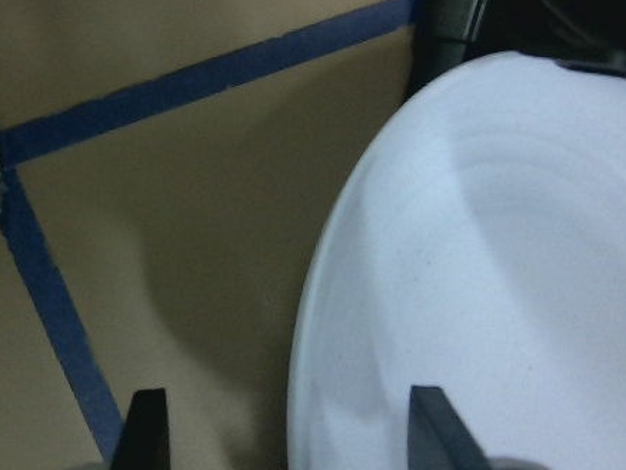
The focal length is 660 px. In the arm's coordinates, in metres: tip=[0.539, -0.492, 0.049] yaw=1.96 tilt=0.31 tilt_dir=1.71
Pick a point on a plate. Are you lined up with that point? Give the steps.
Plate: pixel (499, 263)
Going straight down, the gripper lands at: (228, 342)
Offset right in the picture ~ 0.082 m
Offset up in the picture ~ 0.023 m
Picture right, in the arm's axes = (cos(yaw), sin(yaw)) = (cos(1.96), sin(1.96)) = (-0.379, 0.925)
Picture up, in the arm's axes = (-sin(yaw), cos(yaw)) = (-0.925, -0.379)
Move = offset right * picture right + offset up * picture up = 0.082 * (-0.379, 0.925) + 0.023 * (-0.925, -0.379) = (-0.052, 0.067) m
Target = tip + move = (0.539, -0.492) + (-0.052, 0.067) = (0.487, -0.425) m
Distance to move = sqrt((-0.052)**2 + 0.067**2) = 0.085 m
Lined up (within 0.02 m)? 0.085 >= 0.02, so no
